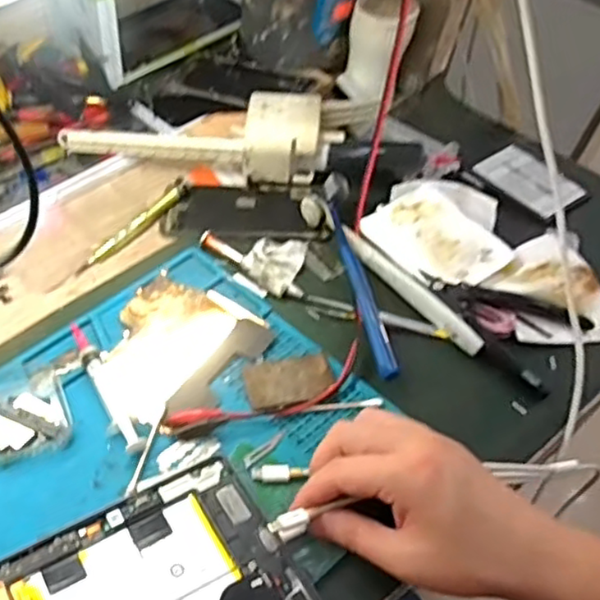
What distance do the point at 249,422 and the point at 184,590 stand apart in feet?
0.39

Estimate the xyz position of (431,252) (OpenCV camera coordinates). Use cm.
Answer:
(9.7, -3.3, 53.8)

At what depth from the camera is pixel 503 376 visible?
47.3cm

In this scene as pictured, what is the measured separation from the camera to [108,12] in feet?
1.98

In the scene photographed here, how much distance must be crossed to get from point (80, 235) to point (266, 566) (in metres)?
0.31

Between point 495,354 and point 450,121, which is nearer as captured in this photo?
point 495,354

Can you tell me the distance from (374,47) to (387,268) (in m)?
0.23

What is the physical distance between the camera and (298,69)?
685mm

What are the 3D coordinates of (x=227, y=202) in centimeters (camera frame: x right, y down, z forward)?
(-6.4, -8.0, 56.8)

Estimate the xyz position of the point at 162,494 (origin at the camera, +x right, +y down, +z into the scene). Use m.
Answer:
(-0.082, 0.117, 0.371)

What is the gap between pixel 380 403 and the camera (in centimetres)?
43.8

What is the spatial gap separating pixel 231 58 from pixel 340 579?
53.6cm

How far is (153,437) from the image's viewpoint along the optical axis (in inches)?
15.85

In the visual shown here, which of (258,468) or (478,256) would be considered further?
(478,256)

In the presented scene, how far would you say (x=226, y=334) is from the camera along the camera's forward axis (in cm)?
46.4

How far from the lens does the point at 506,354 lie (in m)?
0.48

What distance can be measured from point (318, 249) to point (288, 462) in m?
0.20

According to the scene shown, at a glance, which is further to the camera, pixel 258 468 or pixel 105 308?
pixel 105 308

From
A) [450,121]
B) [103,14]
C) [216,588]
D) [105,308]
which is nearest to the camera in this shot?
[216,588]

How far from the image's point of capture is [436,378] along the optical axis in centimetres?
47.0

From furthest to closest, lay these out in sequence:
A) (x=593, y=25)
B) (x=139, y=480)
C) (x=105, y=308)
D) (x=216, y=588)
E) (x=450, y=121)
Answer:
(x=593, y=25), (x=450, y=121), (x=105, y=308), (x=139, y=480), (x=216, y=588)

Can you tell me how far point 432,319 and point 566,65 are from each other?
3.194 ft

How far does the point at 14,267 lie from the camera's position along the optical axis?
0.49m
